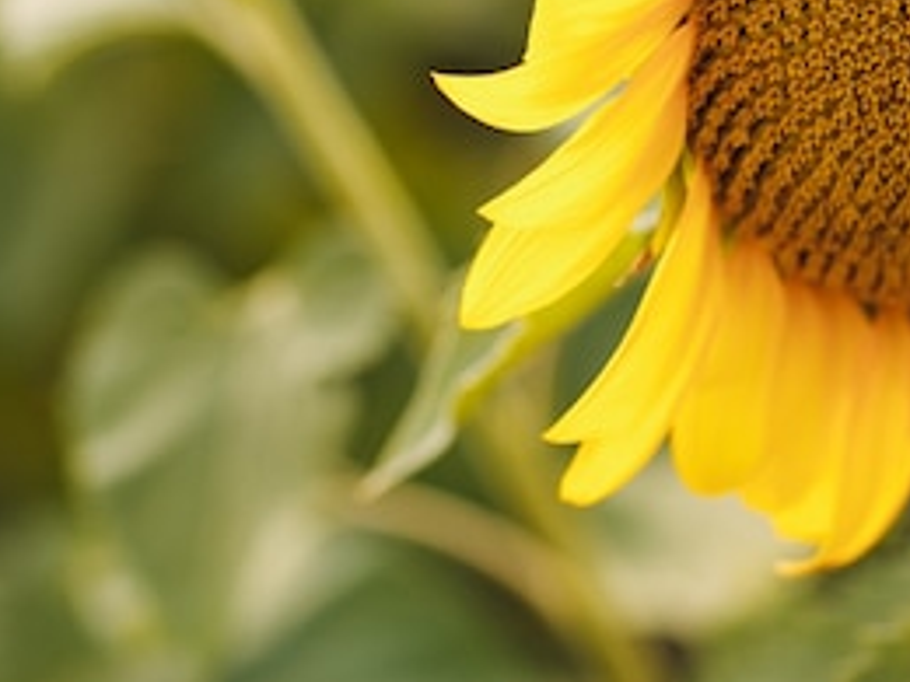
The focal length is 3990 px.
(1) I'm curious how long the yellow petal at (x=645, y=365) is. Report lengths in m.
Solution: 0.051 m
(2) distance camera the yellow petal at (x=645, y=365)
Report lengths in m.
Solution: 0.621 m
